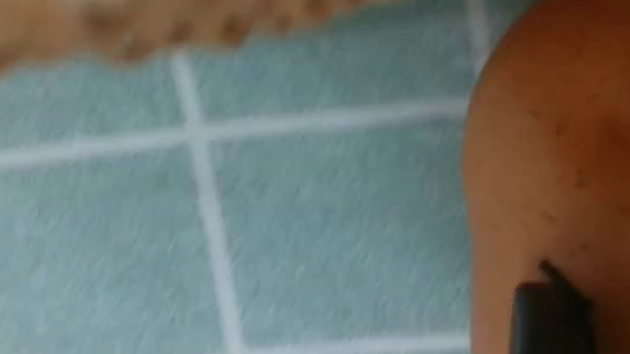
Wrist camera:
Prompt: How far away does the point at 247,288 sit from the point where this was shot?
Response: 17.1 centimetres

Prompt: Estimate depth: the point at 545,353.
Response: 9.6 centimetres

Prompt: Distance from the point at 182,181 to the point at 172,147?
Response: 0.6 centimetres

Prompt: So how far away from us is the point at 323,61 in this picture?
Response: 16.1 centimetres

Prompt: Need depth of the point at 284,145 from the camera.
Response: 16.5 centimetres

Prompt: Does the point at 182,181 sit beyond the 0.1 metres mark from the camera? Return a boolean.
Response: True

